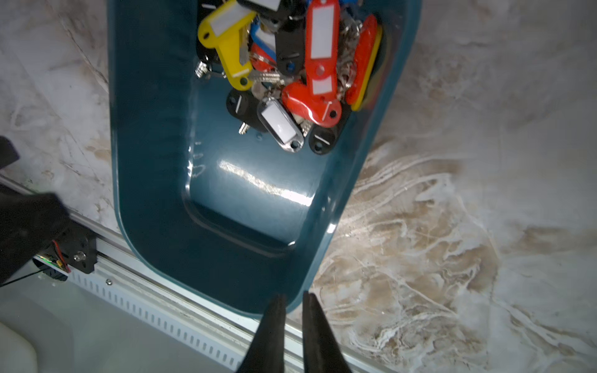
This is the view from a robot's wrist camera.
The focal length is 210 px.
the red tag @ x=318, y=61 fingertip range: 14.0 centimetres
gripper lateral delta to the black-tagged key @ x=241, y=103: 4.7 centimetres to the left
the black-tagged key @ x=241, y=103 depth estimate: 18.0 centimetres
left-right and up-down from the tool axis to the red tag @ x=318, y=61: 1.5 centimetres to the right / 9.5 centimetres up
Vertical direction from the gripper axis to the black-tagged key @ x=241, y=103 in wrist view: Up
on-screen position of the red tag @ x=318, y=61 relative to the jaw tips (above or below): Above
